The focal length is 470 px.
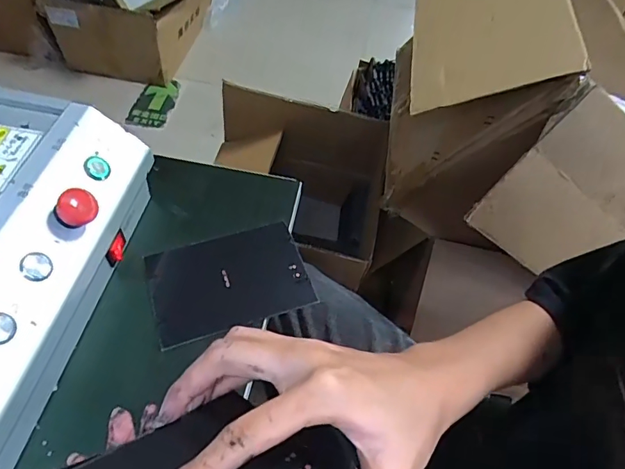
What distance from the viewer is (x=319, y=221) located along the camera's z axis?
1043 millimetres

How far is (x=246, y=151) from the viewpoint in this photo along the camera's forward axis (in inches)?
39.42

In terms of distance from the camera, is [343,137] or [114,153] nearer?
[114,153]

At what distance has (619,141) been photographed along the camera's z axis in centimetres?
48.7

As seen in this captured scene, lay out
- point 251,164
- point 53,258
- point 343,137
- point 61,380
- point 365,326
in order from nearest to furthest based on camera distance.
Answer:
point 53,258 < point 61,380 < point 365,326 < point 343,137 < point 251,164

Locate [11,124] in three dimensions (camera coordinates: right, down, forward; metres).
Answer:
(-0.252, -0.092, 0.393)

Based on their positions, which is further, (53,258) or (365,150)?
(365,150)

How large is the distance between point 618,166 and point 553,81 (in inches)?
4.84

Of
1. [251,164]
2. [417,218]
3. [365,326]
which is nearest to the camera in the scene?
[365,326]

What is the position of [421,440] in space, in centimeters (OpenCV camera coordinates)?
(5.3, 10.0, 22.9)

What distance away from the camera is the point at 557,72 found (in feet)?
3.509

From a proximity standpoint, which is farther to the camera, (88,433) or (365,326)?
(365,326)

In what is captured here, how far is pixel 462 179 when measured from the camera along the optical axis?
0.613 m

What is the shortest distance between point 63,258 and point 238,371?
198mm

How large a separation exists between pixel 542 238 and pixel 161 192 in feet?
1.439

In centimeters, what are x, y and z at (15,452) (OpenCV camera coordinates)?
(-21.9, 16.1, 34.7)

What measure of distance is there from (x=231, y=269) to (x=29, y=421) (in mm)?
204

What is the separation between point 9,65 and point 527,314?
2046 mm

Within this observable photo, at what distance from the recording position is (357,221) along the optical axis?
932mm

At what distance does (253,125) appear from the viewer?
96.0cm

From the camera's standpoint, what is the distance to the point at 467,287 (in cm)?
73.4

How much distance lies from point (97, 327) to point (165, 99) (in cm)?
144.3

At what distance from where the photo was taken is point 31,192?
35.5cm
